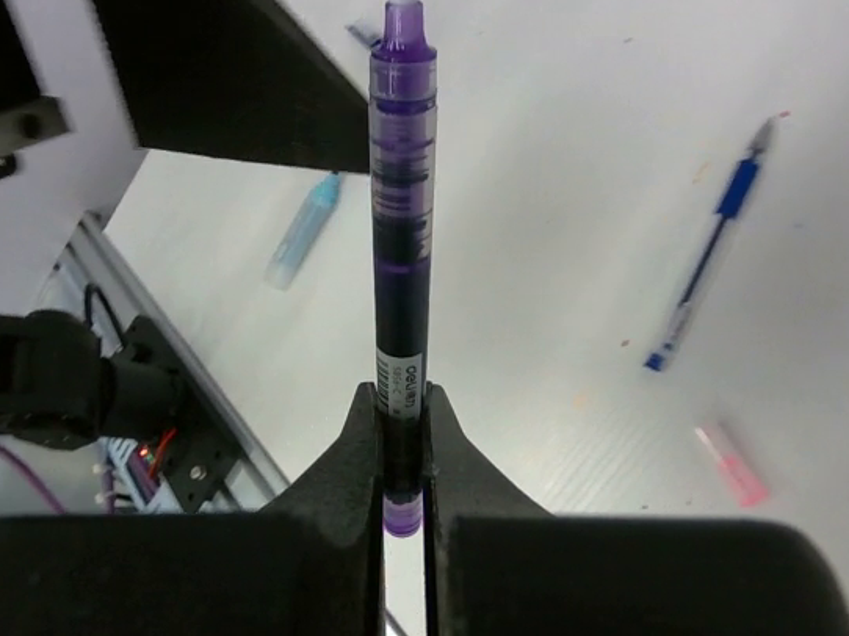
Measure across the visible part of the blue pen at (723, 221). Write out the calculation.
Actual span ≈ 14.0 cm
Edges: (654, 370), (772, 117)
Span in the image = √((772 - 654)² + (370 - 117)²) = 279 px
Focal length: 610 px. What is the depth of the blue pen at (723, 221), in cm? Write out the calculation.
Depth = focal length · actual span / span in the image = 610 · 14.0 / 279 = 30.6 cm
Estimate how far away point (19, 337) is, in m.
0.401
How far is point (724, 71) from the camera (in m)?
0.323
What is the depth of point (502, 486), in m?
0.088
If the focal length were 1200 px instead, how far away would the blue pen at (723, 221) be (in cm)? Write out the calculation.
Depth = focal length · actual span / span in the image = 1200 · 14.0 / 279 = 60.2 cm
